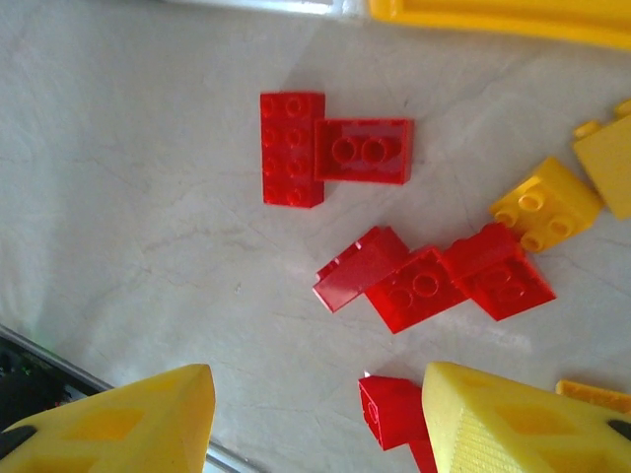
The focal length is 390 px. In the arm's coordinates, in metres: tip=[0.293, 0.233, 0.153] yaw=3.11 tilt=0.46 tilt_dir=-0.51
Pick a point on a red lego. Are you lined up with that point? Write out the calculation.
Red lego: pixel (394, 408)
Spot straight below the gripper: (414, 246)
Offset right in the image ≈ -0.006 m
Offset up in the image ≈ -0.099 m
Image right, in the arm's axes = (cos(yaw), sin(yaw)) = (cos(3.11), sin(3.11)) = (-1.000, 0.032)
Image up, in the arm's axes = (-sin(yaw), cos(yaw)) = (-0.032, -1.000)
Move = offset right * image right + offset up * image up = -0.006 * (-1.000, 0.032) + (-0.099) * (-0.032, -1.000) = (0.009, 0.099) m
Target = tip + move = (0.293, 0.233) + (0.009, 0.099) = (0.302, 0.332) m
Distance to move = sqrt(0.009^2 + 0.099^2) = 0.099 m
Lined up (within 0.02 m)? 0.099 >= 0.02, so no
